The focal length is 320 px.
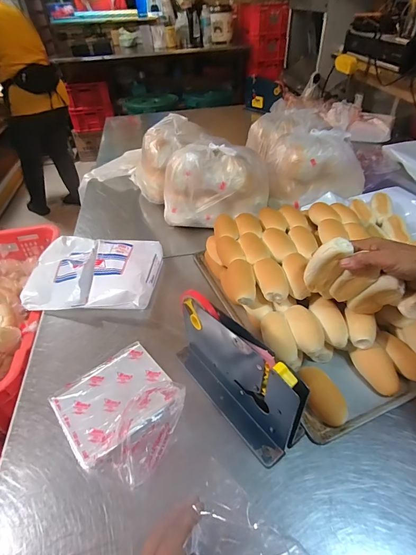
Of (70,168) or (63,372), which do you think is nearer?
(63,372)

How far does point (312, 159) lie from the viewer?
73.1cm

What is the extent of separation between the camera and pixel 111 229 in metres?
0.832

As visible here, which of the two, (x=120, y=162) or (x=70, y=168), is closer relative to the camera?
(x=120, y=162)

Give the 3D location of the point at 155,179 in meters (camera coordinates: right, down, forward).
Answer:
(-0.139, -0.260, 0.854)

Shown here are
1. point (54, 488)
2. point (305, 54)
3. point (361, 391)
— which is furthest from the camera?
point (305, 54)

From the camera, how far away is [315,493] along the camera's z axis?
0.385 metres

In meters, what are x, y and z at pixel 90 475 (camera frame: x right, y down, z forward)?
(-0.149, 0.251, 0.406)

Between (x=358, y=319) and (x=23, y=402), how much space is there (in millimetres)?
528

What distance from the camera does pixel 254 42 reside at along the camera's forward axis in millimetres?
2330

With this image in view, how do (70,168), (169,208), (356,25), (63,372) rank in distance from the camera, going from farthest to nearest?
(70,168), (356,25), (169,208), (63,372)

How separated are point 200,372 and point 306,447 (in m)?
0.181

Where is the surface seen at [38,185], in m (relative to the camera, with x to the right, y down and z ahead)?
(-1.113, -0.605, 2.109)

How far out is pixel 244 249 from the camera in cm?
58.3

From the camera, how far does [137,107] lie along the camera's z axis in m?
2.361

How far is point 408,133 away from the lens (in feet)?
4.005

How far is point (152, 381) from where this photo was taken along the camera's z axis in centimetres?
49.0

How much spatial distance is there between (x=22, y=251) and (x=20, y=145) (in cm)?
142.3

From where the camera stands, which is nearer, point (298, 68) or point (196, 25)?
point (298, 68)

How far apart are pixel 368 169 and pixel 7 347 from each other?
3.385 ft

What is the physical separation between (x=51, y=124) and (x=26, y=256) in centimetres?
147.0

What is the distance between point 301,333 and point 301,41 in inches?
75.81

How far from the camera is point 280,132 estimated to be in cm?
85.6
